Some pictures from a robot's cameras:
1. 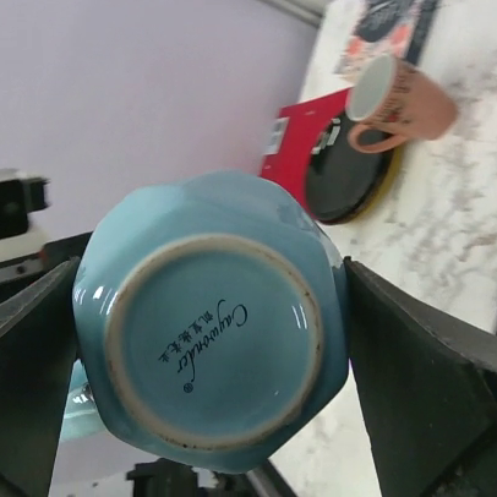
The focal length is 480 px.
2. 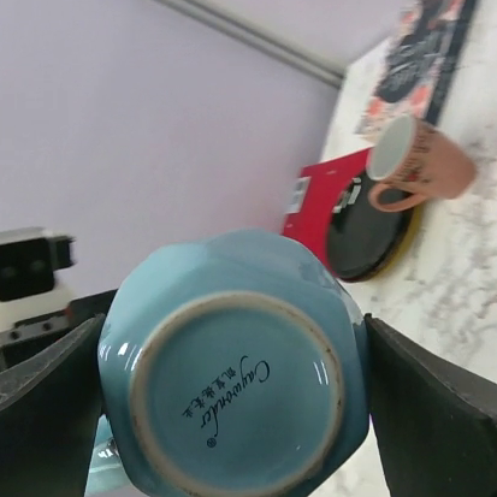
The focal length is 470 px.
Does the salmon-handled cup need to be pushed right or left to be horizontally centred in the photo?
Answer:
left
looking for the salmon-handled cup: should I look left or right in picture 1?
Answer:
right
